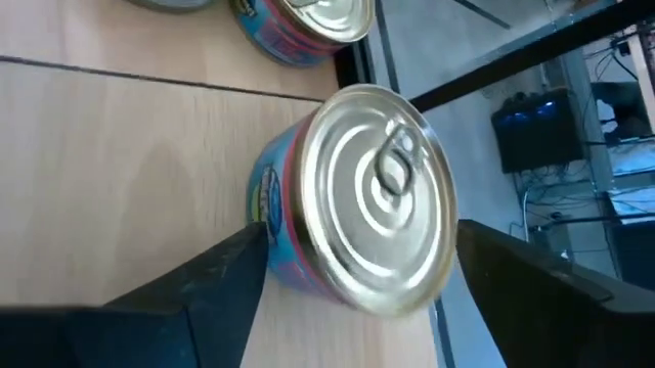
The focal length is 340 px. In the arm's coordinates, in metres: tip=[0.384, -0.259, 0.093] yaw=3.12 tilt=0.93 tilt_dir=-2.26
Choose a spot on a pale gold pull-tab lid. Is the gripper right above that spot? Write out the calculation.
Pale gold pull-tab lid: at (384, 189)
Spot straight below the gripper: (359, 241)
Gap right in the picture ~ 0.011 m
Gap up in the picture ~ 0.018 m
Picture right, in the arm's axes = (cos(yaw), sin(yaw)) = (cos(3.12), sin(3.12)) = (-1.000, 0.022)
Picture up, in the arm's axes = (-sin(yaw), cos(yaw)) = (-0.022, -1.000)
Move = gap right * picture right + gap up * picture up = 0.011 * (-1.000, 0.022) + 0.018 * (-0.022, -1.000) = (-0.011, -0.018) m
Target = tip + move = (0.384, -0.259) + (-0.011, -0.018) = (0.373, -0.277) m
Length of the move = sqrt((-0.011)**2 + (-0.018)**2) = 0.021 m
Lined up (within 0.02 m)? 0.021 >= 0.02, so no
